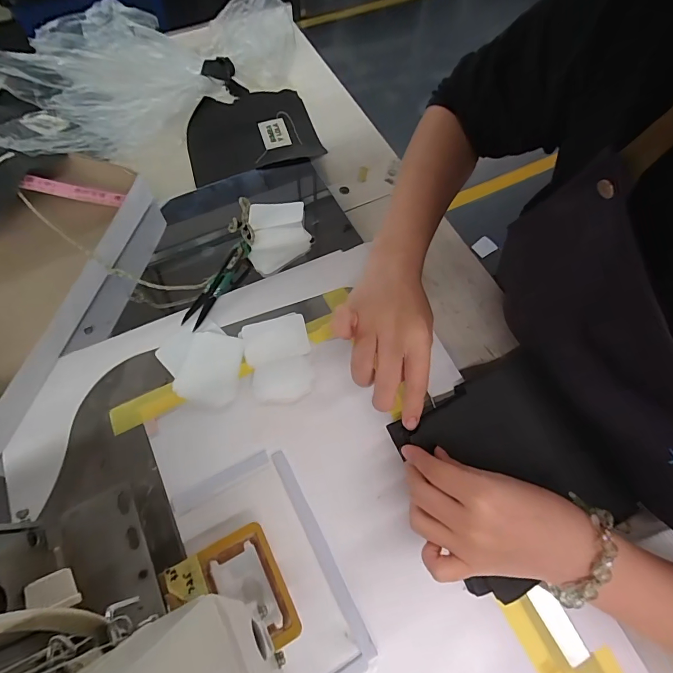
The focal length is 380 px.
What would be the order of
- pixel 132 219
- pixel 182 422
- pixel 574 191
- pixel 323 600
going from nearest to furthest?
pixel 574 191 < pixel 323 600 < pixel 182 422 < pixel 132 219

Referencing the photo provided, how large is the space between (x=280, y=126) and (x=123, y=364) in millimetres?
359

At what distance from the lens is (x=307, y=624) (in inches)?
11.20

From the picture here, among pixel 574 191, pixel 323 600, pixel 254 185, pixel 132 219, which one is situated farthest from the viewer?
pixel 254 185

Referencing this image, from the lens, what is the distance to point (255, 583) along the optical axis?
29.5cm

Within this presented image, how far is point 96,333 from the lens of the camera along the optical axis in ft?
1.239

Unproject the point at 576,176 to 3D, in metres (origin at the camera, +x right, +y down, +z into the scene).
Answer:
(0.146, -0.098, 0.234)

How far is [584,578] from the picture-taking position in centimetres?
24.1

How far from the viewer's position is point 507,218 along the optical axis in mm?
1509

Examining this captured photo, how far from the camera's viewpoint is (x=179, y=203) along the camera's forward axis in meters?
0.448

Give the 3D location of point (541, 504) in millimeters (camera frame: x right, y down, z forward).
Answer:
(134, 110, 251)

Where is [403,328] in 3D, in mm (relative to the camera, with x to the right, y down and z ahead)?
(50, -6, 286)

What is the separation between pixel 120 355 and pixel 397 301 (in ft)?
0.858

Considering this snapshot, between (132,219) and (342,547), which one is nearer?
(342,547)

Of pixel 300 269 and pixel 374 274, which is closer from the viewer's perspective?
pixel 374 274

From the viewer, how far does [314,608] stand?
0.951ft

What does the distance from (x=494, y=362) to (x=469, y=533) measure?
194mm

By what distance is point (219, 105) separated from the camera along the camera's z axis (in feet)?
1.651

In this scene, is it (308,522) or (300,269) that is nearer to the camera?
(308,522)

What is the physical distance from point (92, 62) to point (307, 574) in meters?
0.541

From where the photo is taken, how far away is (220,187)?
44.9 centimetres

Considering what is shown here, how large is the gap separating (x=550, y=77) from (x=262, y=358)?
303mm

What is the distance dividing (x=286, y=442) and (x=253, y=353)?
0.089m
